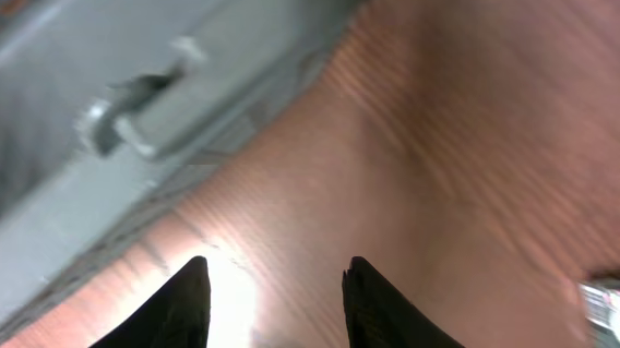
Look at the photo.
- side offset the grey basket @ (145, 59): 11.7 cm left
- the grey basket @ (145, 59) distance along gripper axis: 25.9 cm
